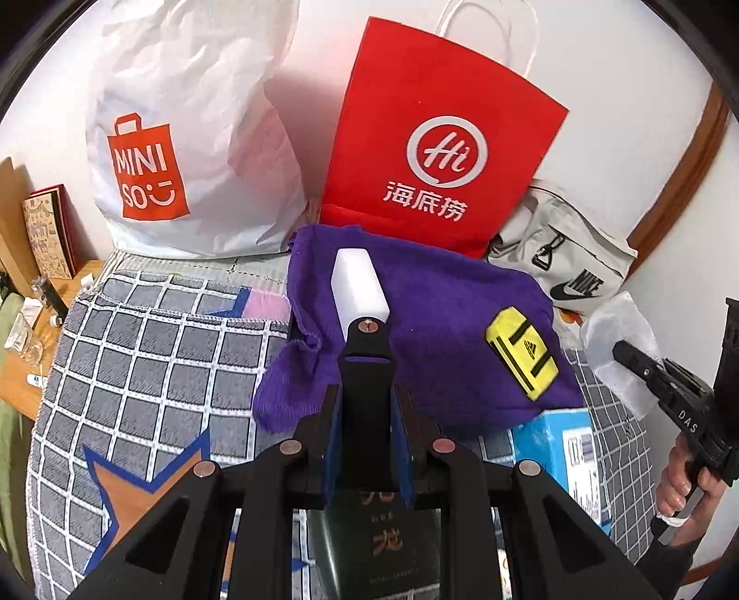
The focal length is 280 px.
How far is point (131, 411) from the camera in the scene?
17.0 centimetres

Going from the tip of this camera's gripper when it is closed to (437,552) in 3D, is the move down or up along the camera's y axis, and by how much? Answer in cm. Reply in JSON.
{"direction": "down", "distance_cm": 10.9}

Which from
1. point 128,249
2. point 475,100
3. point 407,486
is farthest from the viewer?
point 128,249

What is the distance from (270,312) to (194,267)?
10.6 cm

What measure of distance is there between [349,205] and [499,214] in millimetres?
183

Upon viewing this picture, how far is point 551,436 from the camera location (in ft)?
0.669

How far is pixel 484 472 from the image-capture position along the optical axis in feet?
0.215

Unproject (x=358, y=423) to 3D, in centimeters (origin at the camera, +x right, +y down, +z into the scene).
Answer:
(-0.3, 4.2, 11.1)

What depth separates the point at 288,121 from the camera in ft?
0.952

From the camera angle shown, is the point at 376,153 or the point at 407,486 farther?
the point at 376,153

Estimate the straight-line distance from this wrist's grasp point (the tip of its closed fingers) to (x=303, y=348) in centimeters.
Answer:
10.7

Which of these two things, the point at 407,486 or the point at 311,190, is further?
the point at 311,190

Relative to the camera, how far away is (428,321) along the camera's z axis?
310 millimetres

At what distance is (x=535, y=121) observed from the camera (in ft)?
0.653

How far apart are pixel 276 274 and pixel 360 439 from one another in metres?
0.229

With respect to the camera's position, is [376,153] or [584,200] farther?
[584,200]

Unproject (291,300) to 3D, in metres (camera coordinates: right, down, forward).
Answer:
(-0.062, -0.018, 0.237)

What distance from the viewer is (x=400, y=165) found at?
0.850 ft

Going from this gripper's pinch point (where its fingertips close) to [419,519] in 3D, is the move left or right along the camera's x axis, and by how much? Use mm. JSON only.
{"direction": "right", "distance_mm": 34}

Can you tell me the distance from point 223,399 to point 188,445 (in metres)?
0.050

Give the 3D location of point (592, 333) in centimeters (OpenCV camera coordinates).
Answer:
(18.3, 1.0, 17.4)

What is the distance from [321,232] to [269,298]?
9.2cm

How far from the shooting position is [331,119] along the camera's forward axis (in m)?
0.290

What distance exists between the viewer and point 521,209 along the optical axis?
341mm

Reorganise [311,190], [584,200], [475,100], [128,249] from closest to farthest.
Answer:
[475,100]
[128,249]
[311,190]
[584,200]

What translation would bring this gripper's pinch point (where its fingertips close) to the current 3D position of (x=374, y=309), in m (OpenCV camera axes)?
(0.008, -0.044, 0.101)

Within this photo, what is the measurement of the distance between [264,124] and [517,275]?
363mm
